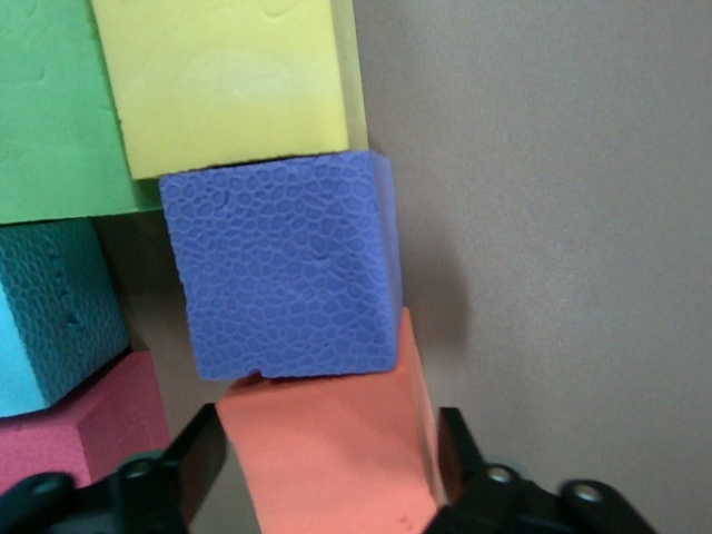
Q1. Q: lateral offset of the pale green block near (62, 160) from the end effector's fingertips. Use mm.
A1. 67 mm left.

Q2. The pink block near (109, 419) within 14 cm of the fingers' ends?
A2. Yes.

